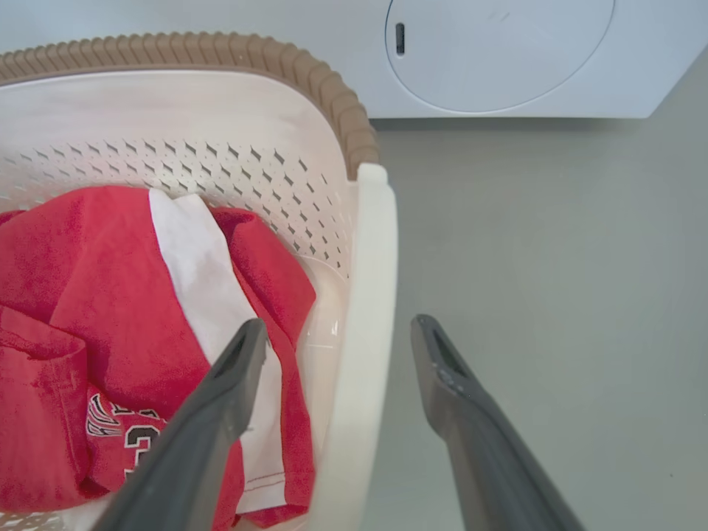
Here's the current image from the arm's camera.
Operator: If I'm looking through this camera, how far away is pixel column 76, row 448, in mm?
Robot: 173
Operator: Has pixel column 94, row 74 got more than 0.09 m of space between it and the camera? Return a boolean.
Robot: True
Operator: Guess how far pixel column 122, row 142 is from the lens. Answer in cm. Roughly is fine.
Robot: 18
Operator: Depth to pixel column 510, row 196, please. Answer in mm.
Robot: 261
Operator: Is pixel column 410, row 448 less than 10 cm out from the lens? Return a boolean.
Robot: False
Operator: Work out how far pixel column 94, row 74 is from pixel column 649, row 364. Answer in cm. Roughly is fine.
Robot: 32
